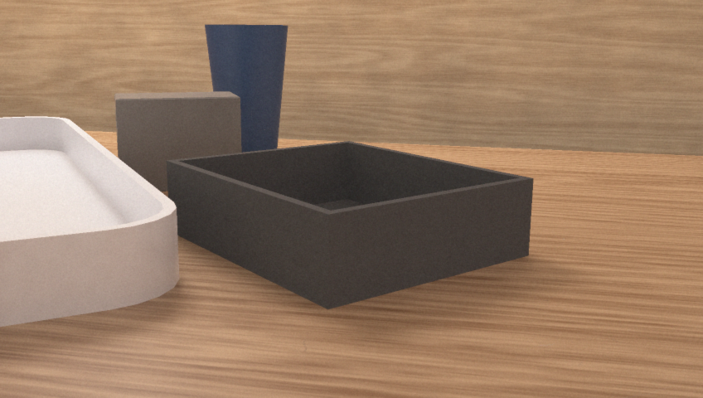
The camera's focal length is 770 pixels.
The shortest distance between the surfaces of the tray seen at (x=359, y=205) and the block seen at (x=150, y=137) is 2.9in.
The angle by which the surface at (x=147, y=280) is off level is 90°.
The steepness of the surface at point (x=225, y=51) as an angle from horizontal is 84°.
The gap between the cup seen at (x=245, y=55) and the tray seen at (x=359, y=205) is 7.2in.
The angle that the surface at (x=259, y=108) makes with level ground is 84°.
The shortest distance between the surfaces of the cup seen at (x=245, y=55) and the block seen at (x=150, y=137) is 3.4in.
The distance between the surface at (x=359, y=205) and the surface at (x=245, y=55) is 8.6in.
